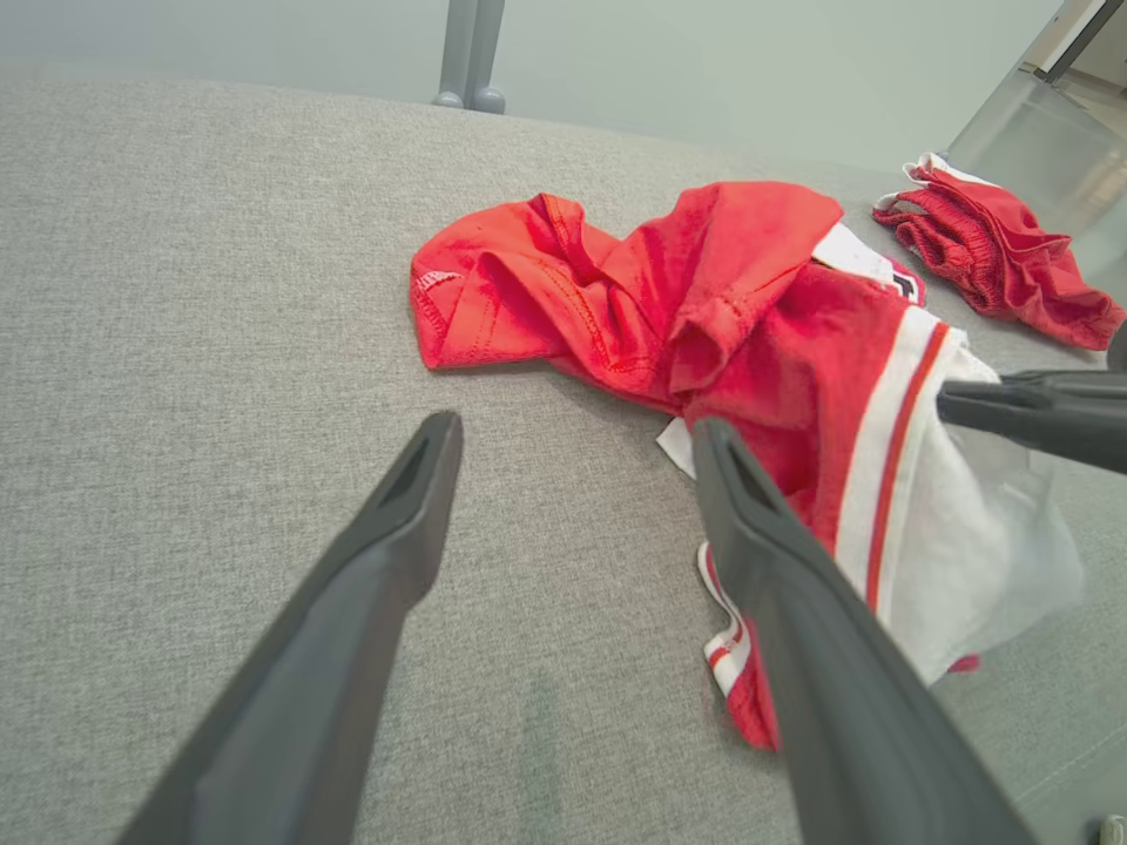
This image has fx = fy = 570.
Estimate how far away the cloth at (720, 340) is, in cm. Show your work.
Actual size ≈ 25.6 cm
Edge pixels: (506, 205), (1077, 565)
Size in pixels = √((1077 − 506)² + (565 − 205)²) = 675 px
Distance = focal length × actual size / size in pixels = 570 × 25.6 / 675 = 21.6 cm
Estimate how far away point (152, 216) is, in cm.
24.8
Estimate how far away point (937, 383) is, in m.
0.157
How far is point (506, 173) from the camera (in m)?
0.346
